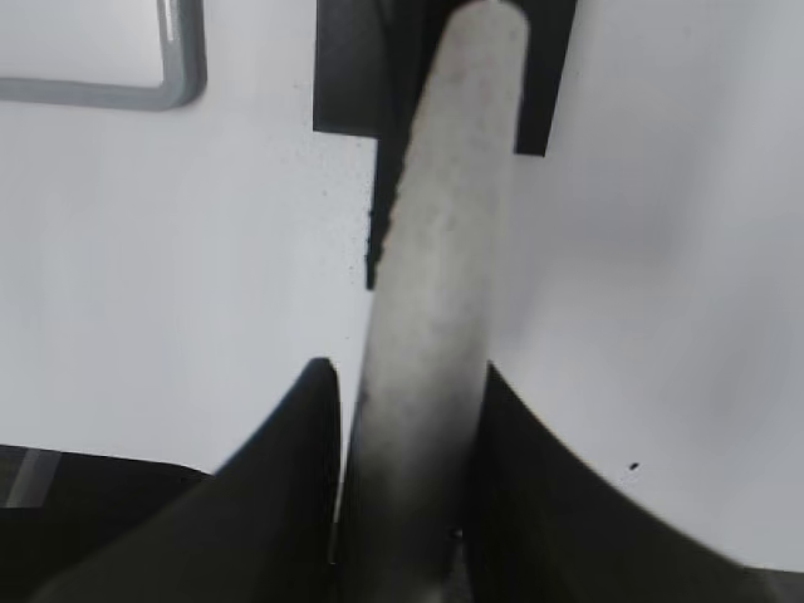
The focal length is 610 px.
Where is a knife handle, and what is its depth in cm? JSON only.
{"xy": [427, 315], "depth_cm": 7.8}
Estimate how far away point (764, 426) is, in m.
0.255
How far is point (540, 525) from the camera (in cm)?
6.7
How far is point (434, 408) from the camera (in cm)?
8.3
